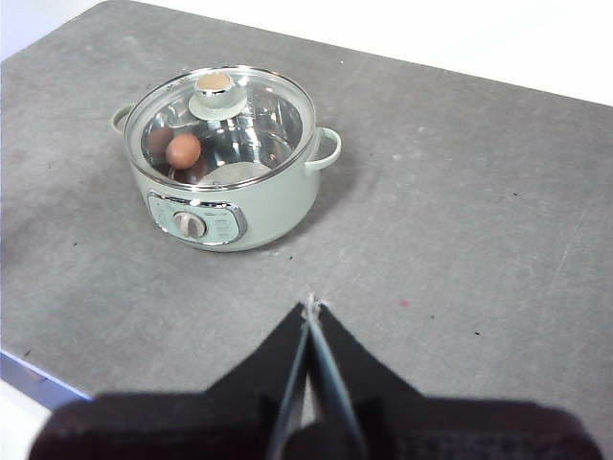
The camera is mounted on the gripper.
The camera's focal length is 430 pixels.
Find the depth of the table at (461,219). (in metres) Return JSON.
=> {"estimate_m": 0.61}
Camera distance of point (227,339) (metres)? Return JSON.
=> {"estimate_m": 0.51}
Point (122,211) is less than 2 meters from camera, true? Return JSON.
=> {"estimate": true}
